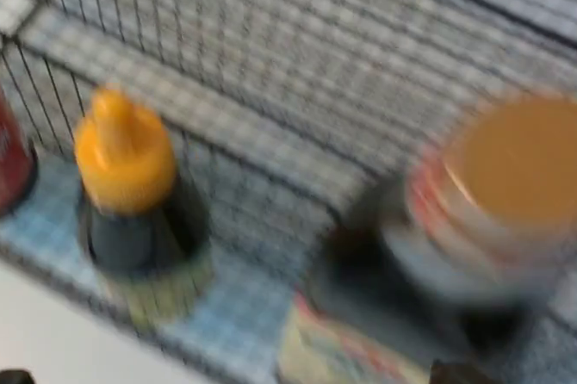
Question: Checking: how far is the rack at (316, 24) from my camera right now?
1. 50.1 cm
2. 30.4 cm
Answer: 1. 50.1 cm

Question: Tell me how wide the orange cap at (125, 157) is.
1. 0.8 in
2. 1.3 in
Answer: 2. 1.3 in

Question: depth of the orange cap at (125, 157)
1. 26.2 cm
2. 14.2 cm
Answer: 1. 26.2 cm

